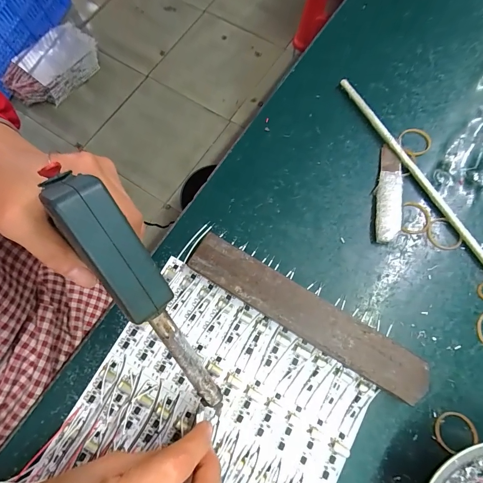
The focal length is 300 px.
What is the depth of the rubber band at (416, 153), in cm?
28.7
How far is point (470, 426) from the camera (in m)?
0.223
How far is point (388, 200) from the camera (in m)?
0.270
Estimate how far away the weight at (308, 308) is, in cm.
24.5
